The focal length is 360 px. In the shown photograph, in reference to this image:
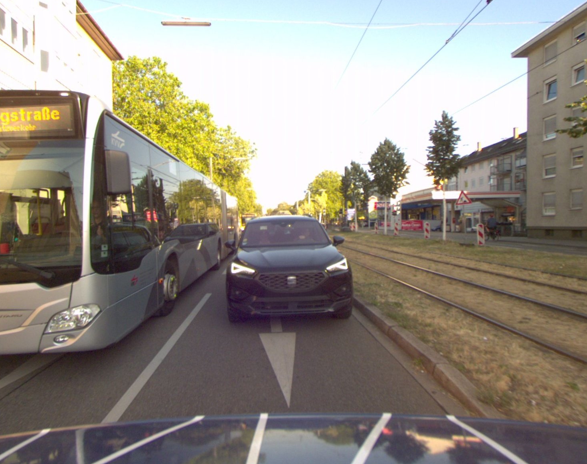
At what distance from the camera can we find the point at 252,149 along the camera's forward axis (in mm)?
52022

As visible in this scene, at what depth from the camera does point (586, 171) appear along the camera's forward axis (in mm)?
24732

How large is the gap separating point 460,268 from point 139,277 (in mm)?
9797

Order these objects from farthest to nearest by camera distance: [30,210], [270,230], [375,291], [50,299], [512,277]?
[512,277] → [375,291] → [270,230] → [30,210] → [50,299]

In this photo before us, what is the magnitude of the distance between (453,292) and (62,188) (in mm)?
7263

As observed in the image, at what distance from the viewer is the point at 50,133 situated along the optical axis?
367 centimetres

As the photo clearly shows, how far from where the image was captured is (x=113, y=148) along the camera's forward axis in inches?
152

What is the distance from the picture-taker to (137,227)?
447 centimetres

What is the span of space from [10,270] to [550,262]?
46.8ft

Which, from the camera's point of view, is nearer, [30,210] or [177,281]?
[30,210]

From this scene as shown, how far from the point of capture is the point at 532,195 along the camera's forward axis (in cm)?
2929

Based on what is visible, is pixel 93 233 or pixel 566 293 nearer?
pixel 93 233

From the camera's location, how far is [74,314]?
3220mm

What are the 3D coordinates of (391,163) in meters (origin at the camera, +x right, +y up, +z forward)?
(7.63, 5.54, 30.19)

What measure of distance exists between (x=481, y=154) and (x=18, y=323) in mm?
70551

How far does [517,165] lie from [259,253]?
5630 cm

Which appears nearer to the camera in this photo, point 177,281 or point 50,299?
point 50,299

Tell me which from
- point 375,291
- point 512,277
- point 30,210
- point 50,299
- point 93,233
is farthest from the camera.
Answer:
point 512,277

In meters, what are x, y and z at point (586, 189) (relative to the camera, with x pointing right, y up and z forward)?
(18.31, 2.67, 24.72)

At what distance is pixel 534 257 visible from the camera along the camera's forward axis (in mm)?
13839

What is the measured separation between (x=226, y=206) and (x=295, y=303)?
10.2m

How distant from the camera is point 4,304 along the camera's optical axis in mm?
3120

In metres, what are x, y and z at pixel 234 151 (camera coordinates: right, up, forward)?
(-8.87, 11.49, 51.32)
